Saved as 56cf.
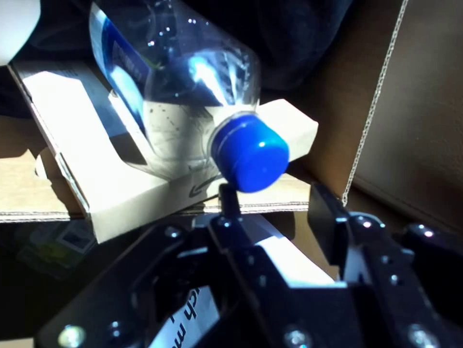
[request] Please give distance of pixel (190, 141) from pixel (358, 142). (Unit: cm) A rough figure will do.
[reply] 11 cm.
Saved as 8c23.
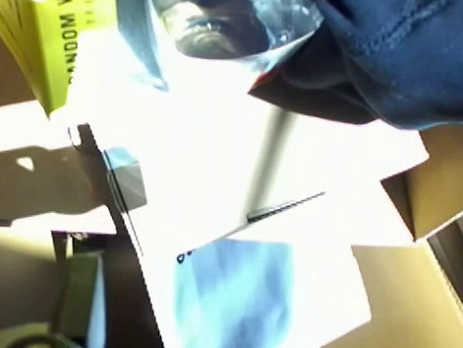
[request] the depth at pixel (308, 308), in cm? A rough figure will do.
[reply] 48 cm.
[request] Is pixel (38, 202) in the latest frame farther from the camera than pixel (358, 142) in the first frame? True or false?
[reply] True.
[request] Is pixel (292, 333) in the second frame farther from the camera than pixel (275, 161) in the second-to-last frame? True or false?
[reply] True.
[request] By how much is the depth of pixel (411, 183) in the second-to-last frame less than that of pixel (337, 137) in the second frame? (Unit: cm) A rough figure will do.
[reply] 16 cm.
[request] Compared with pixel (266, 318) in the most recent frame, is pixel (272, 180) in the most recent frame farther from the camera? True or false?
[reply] False.
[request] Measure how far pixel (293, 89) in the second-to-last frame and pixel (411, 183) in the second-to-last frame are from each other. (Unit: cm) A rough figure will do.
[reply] 11 cm.
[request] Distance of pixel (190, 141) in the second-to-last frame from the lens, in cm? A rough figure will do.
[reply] 18 cm.
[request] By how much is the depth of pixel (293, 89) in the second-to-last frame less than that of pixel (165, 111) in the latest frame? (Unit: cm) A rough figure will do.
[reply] 11 cm.
